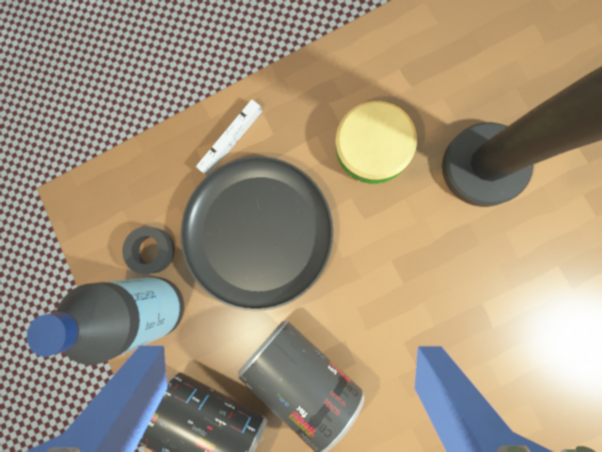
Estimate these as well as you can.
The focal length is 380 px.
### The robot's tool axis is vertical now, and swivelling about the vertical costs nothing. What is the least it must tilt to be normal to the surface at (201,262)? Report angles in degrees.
26°

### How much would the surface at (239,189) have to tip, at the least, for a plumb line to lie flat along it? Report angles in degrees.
90°

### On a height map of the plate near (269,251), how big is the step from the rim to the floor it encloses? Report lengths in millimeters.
16 mm

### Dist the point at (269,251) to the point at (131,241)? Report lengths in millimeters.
157 mm

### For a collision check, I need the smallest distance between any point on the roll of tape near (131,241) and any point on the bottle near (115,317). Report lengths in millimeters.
4 mm

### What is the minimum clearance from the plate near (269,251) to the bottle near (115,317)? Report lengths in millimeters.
28 mm

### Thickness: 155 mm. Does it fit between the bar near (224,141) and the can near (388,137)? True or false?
false

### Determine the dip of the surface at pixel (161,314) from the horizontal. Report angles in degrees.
90°

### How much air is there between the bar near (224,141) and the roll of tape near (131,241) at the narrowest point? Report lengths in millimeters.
82 mm

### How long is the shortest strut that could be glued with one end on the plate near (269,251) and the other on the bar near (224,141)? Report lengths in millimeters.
7 mm

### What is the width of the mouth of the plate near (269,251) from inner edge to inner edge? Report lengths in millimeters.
166 mm

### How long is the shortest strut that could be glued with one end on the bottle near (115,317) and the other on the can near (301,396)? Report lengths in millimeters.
89 mm

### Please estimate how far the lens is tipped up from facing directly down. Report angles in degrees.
7°

